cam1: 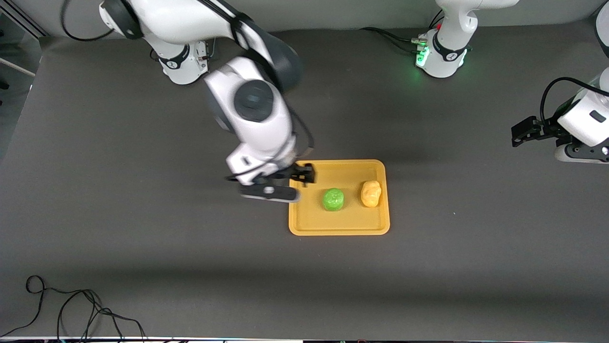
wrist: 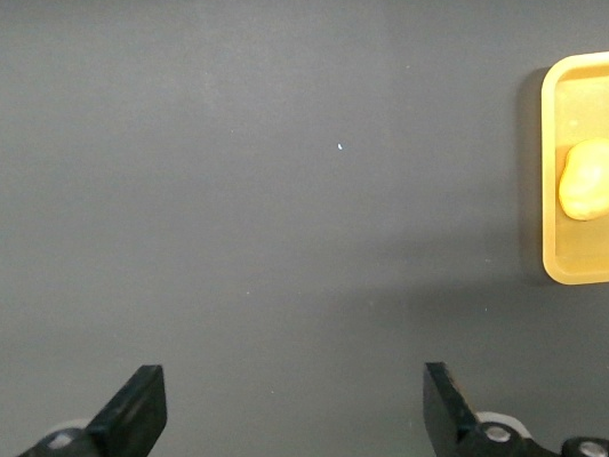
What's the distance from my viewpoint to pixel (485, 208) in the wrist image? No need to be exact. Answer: About 53 centimeters.
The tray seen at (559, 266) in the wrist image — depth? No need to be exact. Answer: About 52 centimeters.
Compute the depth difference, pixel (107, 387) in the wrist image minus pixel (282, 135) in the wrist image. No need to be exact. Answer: About 9 centimeters.
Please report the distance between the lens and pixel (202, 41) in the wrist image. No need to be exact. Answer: About 52 centimeters.
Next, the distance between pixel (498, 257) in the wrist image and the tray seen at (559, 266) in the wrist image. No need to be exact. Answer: About 7 centimeters.
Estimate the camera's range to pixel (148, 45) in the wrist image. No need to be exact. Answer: About 53 centimeters.
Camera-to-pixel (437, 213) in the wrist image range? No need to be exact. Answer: About 54 centimeters.
